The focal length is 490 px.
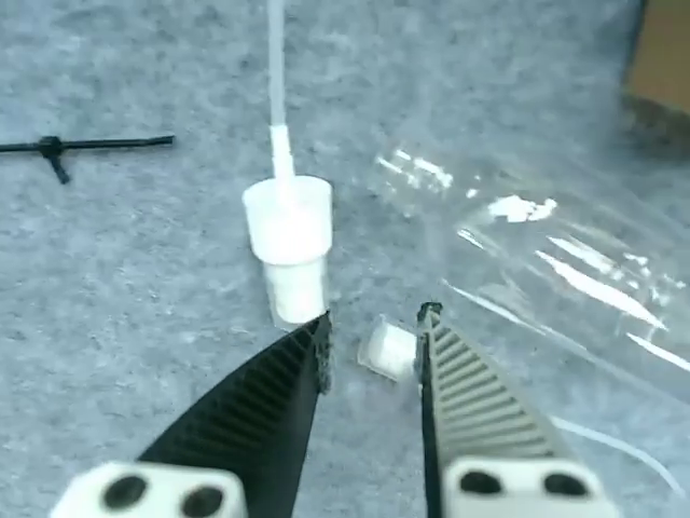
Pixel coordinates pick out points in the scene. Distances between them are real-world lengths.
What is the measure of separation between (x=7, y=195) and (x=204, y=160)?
0.061 m

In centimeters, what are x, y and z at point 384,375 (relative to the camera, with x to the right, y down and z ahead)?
(1.3, 4.0, 16.6)

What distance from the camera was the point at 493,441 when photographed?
0.278 feet

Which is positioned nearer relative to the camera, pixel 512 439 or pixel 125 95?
pixel 512 439

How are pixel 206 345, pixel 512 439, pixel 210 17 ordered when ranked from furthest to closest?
pixel 206 345, pixel 210 17, pixel 512 439

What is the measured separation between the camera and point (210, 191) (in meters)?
0.138

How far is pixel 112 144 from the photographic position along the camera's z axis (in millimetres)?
128

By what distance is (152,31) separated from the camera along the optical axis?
119 millimetres

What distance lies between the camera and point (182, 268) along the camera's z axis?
0.151m

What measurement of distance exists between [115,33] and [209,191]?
44 millimetres

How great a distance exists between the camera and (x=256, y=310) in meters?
0.158

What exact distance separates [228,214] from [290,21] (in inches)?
2.15

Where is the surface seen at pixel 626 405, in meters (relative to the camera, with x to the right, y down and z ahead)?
(0.100, 0.052, 0.173)

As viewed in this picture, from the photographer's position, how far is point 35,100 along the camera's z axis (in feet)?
0.419

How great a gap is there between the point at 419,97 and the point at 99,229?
0.328 feet

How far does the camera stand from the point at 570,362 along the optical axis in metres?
0.164

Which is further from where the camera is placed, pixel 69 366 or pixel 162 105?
pixel 69 366

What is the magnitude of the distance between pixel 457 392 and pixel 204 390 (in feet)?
0.359

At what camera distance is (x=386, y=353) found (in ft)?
0.509

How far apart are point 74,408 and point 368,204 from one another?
0.138 m

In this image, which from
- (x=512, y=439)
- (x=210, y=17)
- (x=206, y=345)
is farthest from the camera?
(x=206, y=345)

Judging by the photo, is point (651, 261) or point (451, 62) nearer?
point (451, 62)

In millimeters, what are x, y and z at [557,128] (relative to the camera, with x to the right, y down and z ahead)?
(55, -34, 126)
